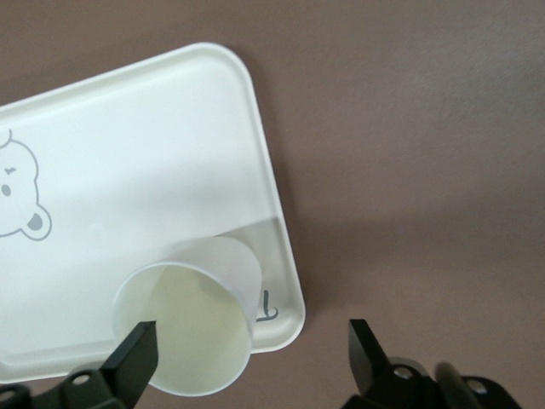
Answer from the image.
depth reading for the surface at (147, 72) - 22.7 centimeters
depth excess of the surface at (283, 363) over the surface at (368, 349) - 13.7 centimeters
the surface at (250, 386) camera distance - 26.6 centimeters
